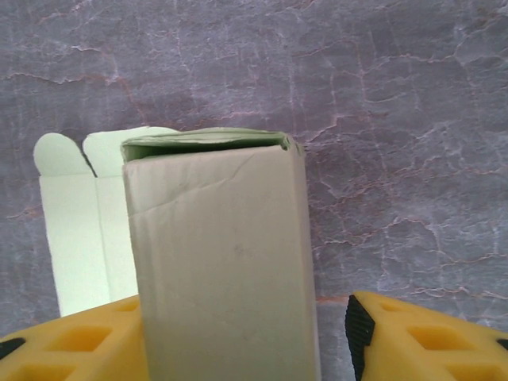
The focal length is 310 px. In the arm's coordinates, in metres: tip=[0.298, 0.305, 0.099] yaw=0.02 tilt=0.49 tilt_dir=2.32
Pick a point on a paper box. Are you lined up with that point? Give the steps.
Paper box: pixel (217, 208)
Spot straight below the gripper: (258, 304)
Offset right in the picture ≈ 0.000 m
Offset up in the picture ≈ 0.032 m
Picture right, in the arm's axes = (cos(yaw), sin(yaw)) = (cos(0.02), sin(0.02)) = (1.000, 0.020)
Picture up, in the arm's axes = (-sin(yaw), cos(yaw)) = (-0.020, 1.000)
Move = offset right × picture right + offset up × picture up = 0.000 × (1.000, 0.020) + 0.032 × (-0.020, 1.000) = (-0.001, 0.032) m
New position = tip + move = (0.298, 0.305) + (-0.001, 0.032) = (0.297, 0.337) m
Distance to move = √((-0.001)² + 0.032²) = 0.032 m
Lined up (within 0.02 m)? 0.032 ≥ 0.02, so no
